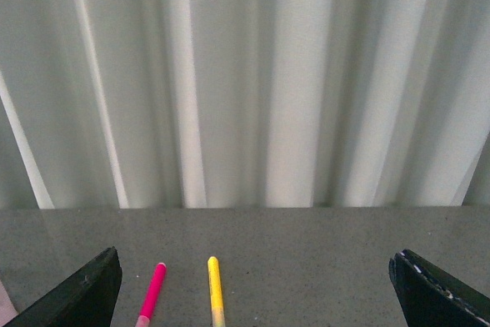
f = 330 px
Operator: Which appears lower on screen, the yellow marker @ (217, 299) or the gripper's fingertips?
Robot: The yellow marker @ (217, 299).
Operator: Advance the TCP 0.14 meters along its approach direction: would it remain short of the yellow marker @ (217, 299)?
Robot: Yes.
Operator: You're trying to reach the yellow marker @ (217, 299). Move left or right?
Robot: Left.
